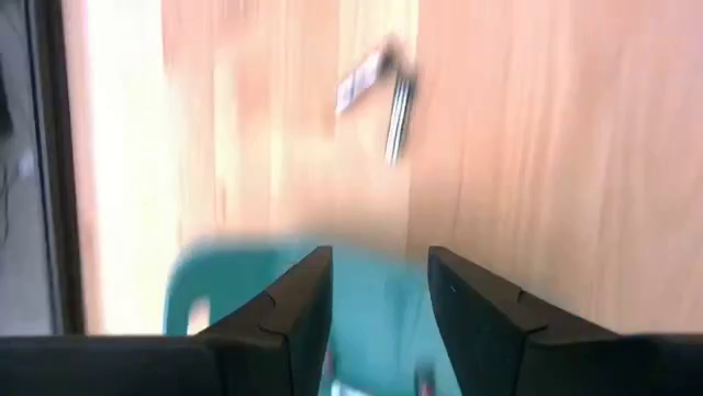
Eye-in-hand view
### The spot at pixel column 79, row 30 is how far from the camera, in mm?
284 millimetres

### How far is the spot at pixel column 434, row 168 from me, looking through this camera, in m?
0.192 metres

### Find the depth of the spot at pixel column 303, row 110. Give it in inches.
8.5 inches

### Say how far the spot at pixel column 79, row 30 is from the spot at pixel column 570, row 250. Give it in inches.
15.0 inches

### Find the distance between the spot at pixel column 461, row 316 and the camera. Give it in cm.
8.2 centimetres

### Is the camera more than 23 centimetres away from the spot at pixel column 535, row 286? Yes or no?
no

